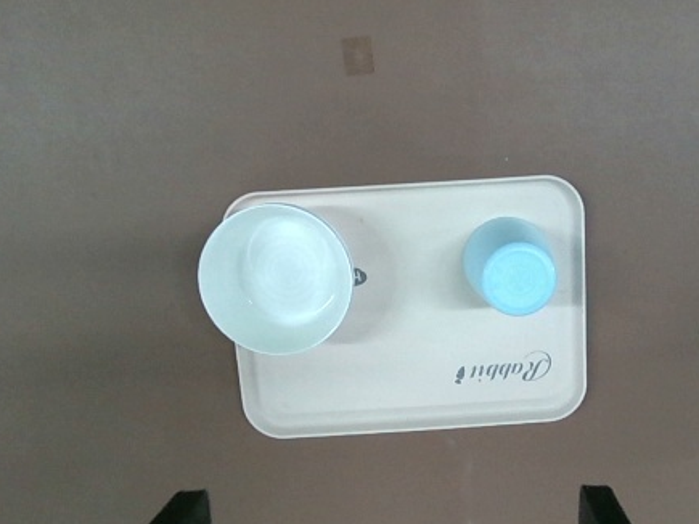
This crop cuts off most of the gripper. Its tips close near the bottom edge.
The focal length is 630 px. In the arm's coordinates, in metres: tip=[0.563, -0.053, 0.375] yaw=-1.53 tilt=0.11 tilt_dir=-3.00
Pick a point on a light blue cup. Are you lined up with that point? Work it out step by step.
Light blue cup: pixel (508, 261)
Spot straight below the gripper: (420, 248)
Gap right in the picture ~ 0.065 m
Gap up in the picture ~ 0.004 m
Picture right, in the arm's axes = (cos(yaw), sin(yaw)) = (cos(-1.53), sin(-1.53)) = (0.041, -0.999)
Picture up, in the arm's axes = (-sin(yaw), cos(yaw)) = (0.999, 0.041)
Move = gap right * picture right + gap up * picture up = 0.065 * (0.041, -0.999) + 0.004 * (0.999, 0.041) = (0.007, -0.065) m
Goal = tip + move = (0.563, -0.053) + (0.007, -0.065) = (0.570, -0.118) m
Length of the move = sqrt(0.007**2 + (-0.065)**2) = 0.065 m
Lined up (within 0.02 m)? 0.065 >= 0.02, so no
